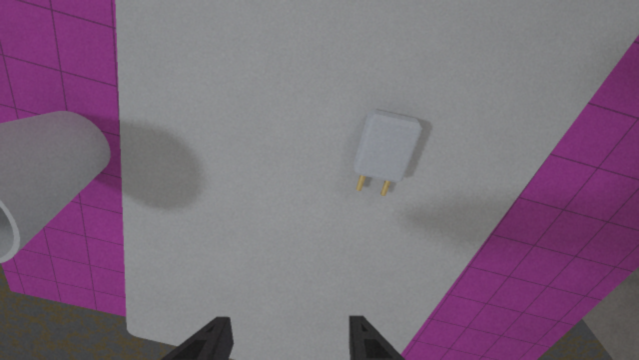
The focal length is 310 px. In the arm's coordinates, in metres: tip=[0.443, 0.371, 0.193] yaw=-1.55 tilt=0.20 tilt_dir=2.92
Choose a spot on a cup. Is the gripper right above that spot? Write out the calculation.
Cup: at (44, 171)
Spot straight below the gripper: (315, 174)
Error right in the picture ~ -0.152 m
Error up in the picture ~ 0.035 m
Picture right, in the arm's axes = (cos(yaw), sin(yaw)) = (cos(-1.55), sin(-1.55)) = (0.021, -1.000)
Picture up, in the arm's axes = (-sin(yaw), cos(yaw)) = (1.000, 0.021)
Move = error right * picture right + error up * picture up = -0.152 * (0.021, -1.000) + 0.035 * (1.000, 0.021) = (0.032, 0.153) m
Goal = tip + move = (0.443, 0.371) + (0.032, 0.153) = (0.475, 0.524) m
Length of the move = sqrt(0.032**2 + 0.153**2) = 0.156 m
Lined up (within 0.02 m)? 0.156 >= 0.02, so no
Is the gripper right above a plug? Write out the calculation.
Plug: at (385, 147)
Spot straight below the gripper: (315, 174)
Error right in the picture ~ 0.050 m
Error up in the picture ~ 0.030 m
Picture right, in the arm's axes = (cos(yaw), sin(yaw)) = (cos(-1.55), sin(-1.55)) = (0.021, -1.000)
Picture up, in the arm's axes = (-sin(yaw), cos(yaw)) = (1.000, 0.021)
Move = error right * picture right + error up * picture up = 0.050 * (0.021, -1.000) + 0.030 * (1.000, 0.021) = (0.031, -0.049) m
Goal = tip + move = (0.443, 0.371) + (0.031, -0.049) = (0.474, 0.322) m
Length of the move = sqrt(0.031**2 + (-0.049)**2) = 0.058 m
Lined up (within 0.02 m)? 0.058 >= 0.02, so no
